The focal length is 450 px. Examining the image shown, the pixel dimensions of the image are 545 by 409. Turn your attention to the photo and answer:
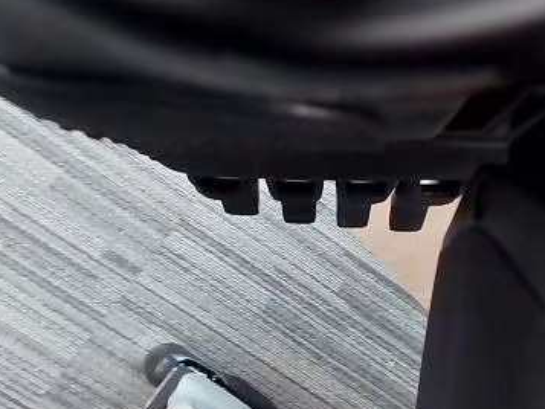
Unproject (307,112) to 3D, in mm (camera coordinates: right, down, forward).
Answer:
(4, -10, 53)

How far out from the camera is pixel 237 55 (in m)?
0.049

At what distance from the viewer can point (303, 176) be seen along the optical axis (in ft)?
0.266

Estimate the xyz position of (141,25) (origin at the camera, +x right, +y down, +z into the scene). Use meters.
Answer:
(-0.012, -0.017, 0.048)

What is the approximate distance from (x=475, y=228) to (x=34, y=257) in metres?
0.610

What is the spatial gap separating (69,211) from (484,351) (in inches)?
24.06

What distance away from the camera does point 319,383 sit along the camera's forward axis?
574 millimetres

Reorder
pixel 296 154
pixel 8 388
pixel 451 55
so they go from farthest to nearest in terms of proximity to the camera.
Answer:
1. pixel 8 388
2. pixel 296 154
3. pixel 451 55

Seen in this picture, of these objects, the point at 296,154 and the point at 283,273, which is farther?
the point at 283,273

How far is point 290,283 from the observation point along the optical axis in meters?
0.606

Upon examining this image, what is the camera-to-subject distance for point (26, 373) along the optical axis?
0.544 meters

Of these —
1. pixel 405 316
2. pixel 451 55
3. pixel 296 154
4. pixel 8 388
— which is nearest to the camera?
pixel 451 55

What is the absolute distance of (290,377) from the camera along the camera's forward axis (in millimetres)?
573

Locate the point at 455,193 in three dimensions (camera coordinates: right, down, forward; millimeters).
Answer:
(39, -3, 94)

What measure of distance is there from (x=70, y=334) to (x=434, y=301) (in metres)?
0.577

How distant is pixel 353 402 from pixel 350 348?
0.070 m

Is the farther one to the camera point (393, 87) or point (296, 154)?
point (296, 154)

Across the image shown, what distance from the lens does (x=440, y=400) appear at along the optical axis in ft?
0.193

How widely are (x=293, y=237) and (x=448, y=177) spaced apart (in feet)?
1.824

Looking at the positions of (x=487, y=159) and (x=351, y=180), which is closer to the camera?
(x=487, y=159)

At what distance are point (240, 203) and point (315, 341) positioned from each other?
1.631ft

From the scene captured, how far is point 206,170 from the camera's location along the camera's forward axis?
0.082 m

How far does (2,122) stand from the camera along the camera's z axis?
2.022 ft
